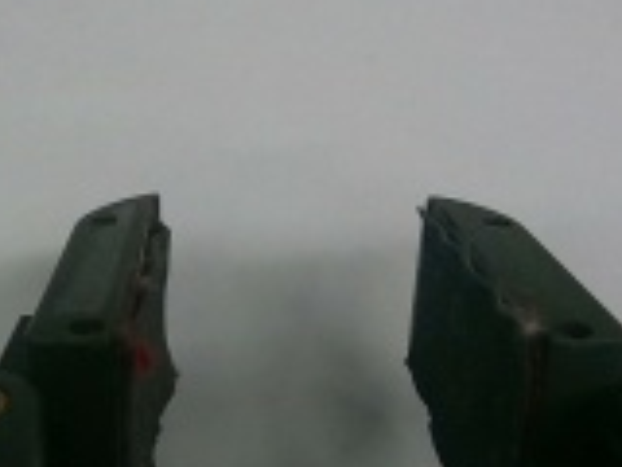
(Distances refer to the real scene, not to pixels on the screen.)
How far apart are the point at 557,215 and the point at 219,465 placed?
0.068m

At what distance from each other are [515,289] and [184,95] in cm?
8.0

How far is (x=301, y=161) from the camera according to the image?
137mm

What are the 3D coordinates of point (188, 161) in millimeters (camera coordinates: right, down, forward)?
(-20, -11, 134)

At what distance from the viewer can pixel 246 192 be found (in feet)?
0.434

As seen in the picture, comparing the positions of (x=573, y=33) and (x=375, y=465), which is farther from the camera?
(x=573, y=33)

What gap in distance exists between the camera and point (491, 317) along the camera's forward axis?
7.8cm

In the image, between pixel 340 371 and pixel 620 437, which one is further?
pixel 340 371

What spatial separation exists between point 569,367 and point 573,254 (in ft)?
0.222

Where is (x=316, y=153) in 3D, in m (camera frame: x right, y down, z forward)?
(0.001, -0.013, 0.139)

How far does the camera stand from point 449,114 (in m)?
0.148

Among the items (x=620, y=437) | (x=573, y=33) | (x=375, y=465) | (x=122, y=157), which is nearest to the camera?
(x=620, y=437)

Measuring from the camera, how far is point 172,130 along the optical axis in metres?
0.137

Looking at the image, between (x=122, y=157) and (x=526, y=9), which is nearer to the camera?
(x=122, y=157)

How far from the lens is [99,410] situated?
0.227 feet

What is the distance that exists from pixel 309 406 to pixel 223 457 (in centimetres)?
1.4

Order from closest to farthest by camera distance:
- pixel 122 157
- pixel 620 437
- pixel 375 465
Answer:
pixel 620 437, pixel 375 465, pixel 122 157

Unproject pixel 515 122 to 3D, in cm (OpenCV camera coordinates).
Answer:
(3.4, -1.9, 14.9)

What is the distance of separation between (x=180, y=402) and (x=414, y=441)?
32 millimetres

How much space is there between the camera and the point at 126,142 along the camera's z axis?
0.441 feet

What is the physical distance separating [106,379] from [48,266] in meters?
0.056

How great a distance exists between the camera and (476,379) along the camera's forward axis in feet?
0.266

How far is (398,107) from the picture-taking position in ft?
0.482
